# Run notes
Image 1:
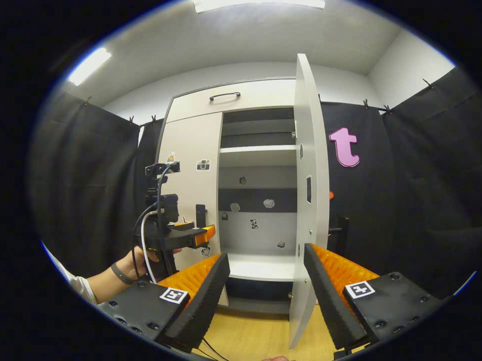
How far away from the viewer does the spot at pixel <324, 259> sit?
Roughly 10.2 cm.
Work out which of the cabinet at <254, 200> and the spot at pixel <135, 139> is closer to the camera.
The cabinet at <254, 200>.
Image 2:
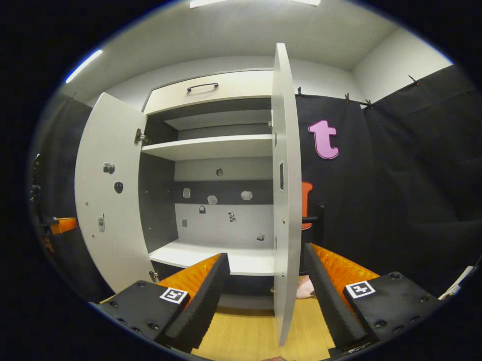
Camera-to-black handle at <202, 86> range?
Roughly 49.9 cm.
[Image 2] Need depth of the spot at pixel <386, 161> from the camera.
Roughly 72.7 cm.
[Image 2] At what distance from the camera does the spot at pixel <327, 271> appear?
Roughly 8.1 cm.
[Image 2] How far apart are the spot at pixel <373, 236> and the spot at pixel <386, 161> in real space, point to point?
Roughly 58.8 cm.
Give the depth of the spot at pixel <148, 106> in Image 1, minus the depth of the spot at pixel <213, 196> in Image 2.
87.9 cm.
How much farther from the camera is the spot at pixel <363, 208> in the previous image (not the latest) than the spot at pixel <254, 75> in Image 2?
24.6 cm.
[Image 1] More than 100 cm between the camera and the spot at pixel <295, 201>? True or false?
False.
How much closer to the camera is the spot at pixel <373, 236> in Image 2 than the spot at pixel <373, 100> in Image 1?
38.7 cm.
